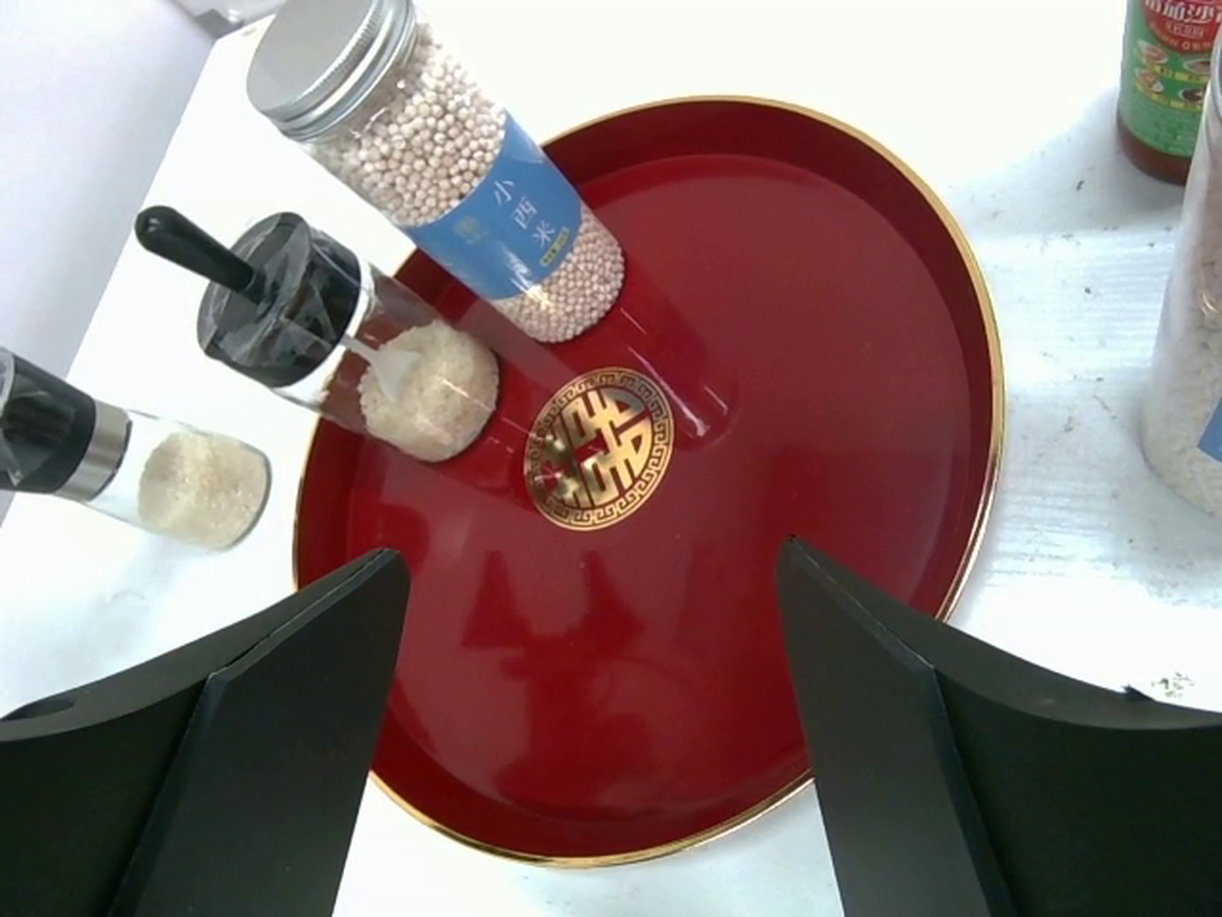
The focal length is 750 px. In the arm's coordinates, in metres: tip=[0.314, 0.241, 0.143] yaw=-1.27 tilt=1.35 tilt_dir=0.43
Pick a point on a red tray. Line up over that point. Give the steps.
Red tray: pixel (592, 711)
Going straight down, the gripper lands at: (784, 659)
Error right in the picture: about -0.071 m
Error up in the picture: about -0.010 m
Picture right, in the arm's axes = (cos(yaw), sin(yaw)) = (cos(-1.27), sin(-1.27)) = (0.296, -0.955)
Picture up, in the arm's axes = (-sin(yaw), cos(yaw)) = (0.955, 0.296)
Move = error right * picture right + error up * picture up = -0.071 * (0.296, -0.955) + (-0.010) * (0.955, 0.296) = (-0.031, 0.065) m
New position = tip + move = (0.314, 0.241) + (-0.031, 0.065) = (0.283, 0.306) m
Distance to move = sqrt((-0.031)^2 + 0.065^2) = 0.072 m
Already lined up (within 0.02 m)? 0.072 >= 0.02, so no
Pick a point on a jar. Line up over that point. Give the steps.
Jar: pixel (358, 81)
Going straight down, the gripper lands at: (784, 659)
Error right in the picture: about -0.059 m
Error up in the picture: about 0.145 m
Picture right, in the arm's axes = (cos(yaw), sin(yaw)) = (cos(-1.27), sin(-1.27)) = (0.296, -0.955)
Picture up, in the arm's axes = (-sin(yaw), cos(yaw)) = (0.955, 0.296)
Move = error right * picture right + error up * picture up = -0.059 * (0.296, -0.955) + 0.145 * (0.955, 0.296) = (0.121, 0.099) m
New position = tip + move = (0.314, 0.241) + (0.121, 0.099) = (0.435, 0.340) m
Distance to move = sqrt(0.121^2 + 0.099^2) = 0.156 m
Already lined up (within 0.02 m)? 0.156 >= 0.02, so no
